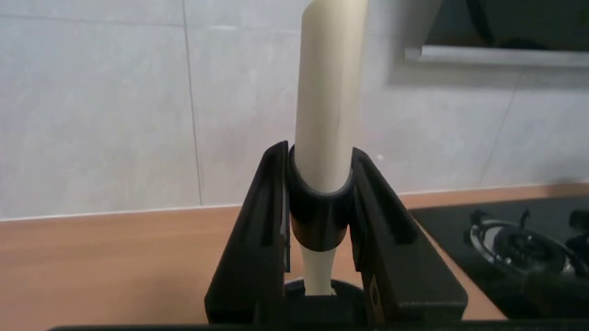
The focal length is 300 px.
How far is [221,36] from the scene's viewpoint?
561 mm

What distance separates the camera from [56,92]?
551 millimetres

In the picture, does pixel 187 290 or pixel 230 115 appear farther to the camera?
pixel 230 115

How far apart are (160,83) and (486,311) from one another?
0.72 meters

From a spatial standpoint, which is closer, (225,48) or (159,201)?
(225,48)

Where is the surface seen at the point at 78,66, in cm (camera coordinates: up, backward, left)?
(18.8, -53.8, 39.3)

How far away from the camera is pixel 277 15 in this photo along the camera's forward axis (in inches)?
22.14

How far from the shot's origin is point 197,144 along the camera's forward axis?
0.66 m

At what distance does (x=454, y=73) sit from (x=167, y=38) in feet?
2.06

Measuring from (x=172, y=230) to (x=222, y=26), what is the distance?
16.16 inches

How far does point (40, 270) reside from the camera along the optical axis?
0.48m

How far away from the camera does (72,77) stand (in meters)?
0.54

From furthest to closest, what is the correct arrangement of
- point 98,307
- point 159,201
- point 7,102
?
point 159,201 → point 7,102 → point 98,307

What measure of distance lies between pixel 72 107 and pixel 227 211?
14.54 inches

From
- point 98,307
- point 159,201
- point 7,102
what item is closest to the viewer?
point 98,307

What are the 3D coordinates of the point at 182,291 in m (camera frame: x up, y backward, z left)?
(-0.196, -0.479, 0.179)

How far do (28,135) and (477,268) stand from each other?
0.93 meters

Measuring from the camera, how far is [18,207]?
64.2 centimetres

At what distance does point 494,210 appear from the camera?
80.5cm

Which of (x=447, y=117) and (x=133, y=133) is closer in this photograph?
(x=133, y=133)

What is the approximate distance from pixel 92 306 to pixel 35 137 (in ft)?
1.22

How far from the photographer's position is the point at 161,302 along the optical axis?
454 mm

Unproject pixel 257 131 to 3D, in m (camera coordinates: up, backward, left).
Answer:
(0.084, -0.671, 0.082)
